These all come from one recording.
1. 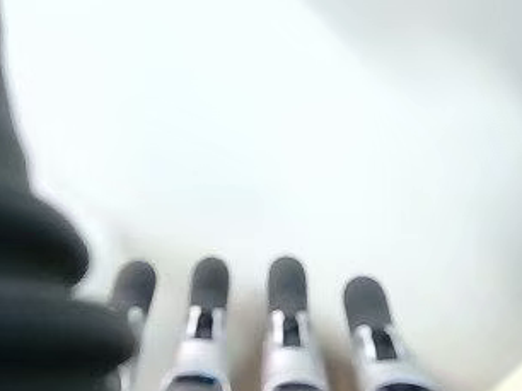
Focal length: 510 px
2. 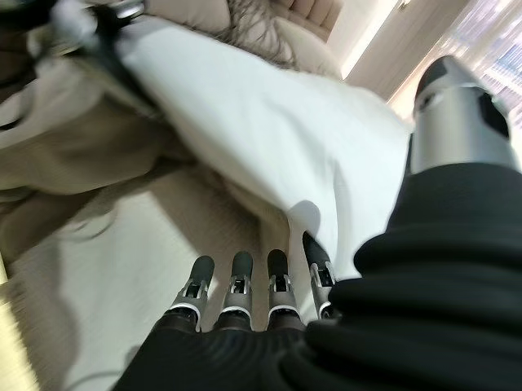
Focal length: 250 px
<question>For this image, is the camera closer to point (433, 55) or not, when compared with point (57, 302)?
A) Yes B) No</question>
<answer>B</answer>
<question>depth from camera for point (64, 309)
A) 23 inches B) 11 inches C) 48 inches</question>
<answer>B</answer>
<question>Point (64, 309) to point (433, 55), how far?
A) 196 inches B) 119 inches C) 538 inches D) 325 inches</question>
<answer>B</answer>
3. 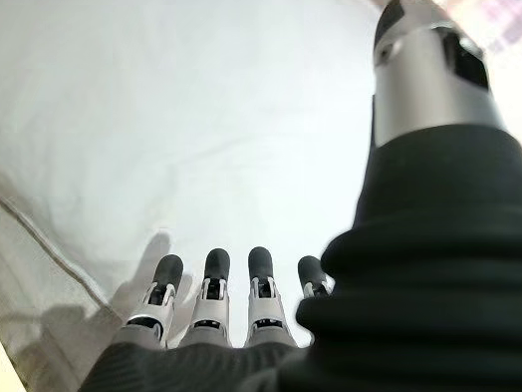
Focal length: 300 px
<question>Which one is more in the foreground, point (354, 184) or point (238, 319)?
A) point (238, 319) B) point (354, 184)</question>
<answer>A</answer>
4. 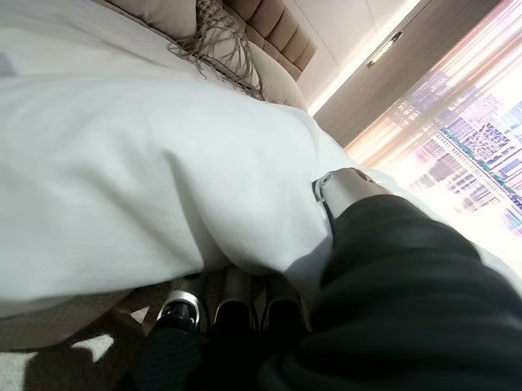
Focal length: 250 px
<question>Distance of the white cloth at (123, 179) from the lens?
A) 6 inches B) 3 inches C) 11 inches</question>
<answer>B</answer>
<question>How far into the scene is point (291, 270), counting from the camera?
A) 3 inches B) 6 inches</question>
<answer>A</answer>
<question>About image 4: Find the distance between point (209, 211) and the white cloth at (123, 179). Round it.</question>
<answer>1 inch.</answer>
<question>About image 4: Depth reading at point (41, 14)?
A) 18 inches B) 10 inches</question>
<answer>A</answer>
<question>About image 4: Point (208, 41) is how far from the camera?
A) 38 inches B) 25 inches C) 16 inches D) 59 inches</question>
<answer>A</answer>
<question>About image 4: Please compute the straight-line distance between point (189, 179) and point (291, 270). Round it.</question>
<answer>2 inches.</answer>
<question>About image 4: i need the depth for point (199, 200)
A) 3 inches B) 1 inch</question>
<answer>A</answer>
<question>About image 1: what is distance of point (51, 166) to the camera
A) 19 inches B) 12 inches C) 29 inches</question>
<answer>B</answer>
